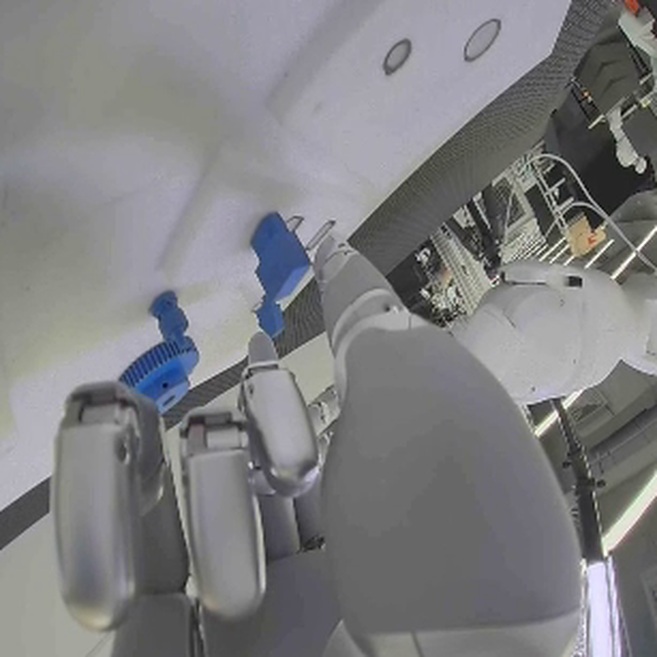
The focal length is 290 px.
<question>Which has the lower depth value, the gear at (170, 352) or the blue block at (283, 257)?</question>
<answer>blue block</answer>
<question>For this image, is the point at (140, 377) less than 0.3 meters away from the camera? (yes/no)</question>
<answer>yes</answer>
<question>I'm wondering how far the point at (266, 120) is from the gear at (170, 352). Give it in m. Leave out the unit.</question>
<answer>0.119</answer>
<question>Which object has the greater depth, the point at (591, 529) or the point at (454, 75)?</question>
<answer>point at (591, 529)</answer>
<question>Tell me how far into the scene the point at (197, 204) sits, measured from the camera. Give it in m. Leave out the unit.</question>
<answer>0.096</answer>
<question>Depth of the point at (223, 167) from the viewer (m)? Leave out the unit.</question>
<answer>0.092</answer>
